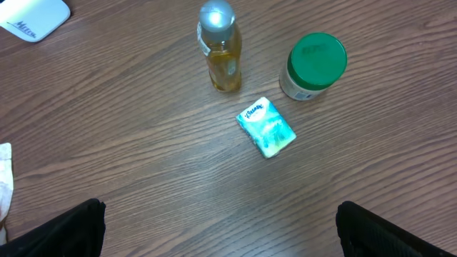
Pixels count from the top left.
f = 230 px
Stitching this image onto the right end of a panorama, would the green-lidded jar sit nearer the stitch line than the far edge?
no
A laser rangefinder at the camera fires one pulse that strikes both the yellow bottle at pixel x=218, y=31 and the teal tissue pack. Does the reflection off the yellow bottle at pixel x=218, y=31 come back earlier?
yes
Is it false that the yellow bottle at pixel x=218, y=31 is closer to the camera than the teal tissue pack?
no
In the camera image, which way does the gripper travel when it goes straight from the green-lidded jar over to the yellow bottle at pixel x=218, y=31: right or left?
left
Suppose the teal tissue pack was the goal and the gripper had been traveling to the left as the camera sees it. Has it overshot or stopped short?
overshot
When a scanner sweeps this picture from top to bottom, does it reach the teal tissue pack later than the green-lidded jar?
yes
